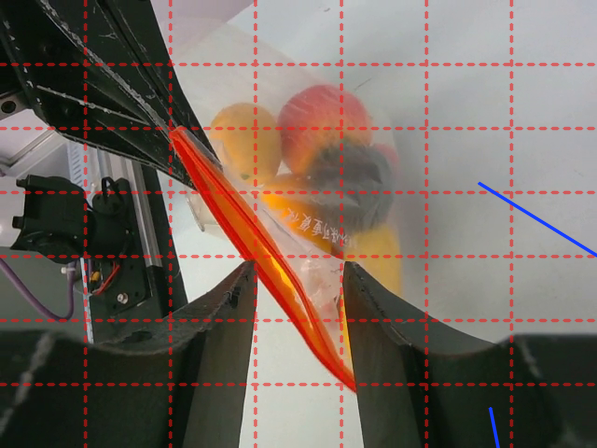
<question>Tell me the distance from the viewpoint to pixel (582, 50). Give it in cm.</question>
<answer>35.6 cm</answer>
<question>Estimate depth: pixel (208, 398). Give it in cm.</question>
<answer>7.3 cm</answer>
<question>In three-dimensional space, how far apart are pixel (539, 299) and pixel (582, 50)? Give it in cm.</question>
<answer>25.2 cm</answer>
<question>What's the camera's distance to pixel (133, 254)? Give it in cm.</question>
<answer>50.0 cm</answer>
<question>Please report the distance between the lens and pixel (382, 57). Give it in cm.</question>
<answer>44.4 cm</answer>
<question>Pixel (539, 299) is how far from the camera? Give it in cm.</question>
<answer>31.4 cm</answer>
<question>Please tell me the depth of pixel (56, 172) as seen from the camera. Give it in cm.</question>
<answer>63.6 cm</answer>
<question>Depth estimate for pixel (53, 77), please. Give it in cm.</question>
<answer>15.4 cm</answer>
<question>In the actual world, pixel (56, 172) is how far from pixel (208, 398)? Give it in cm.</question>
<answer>71.1 cm</answer>
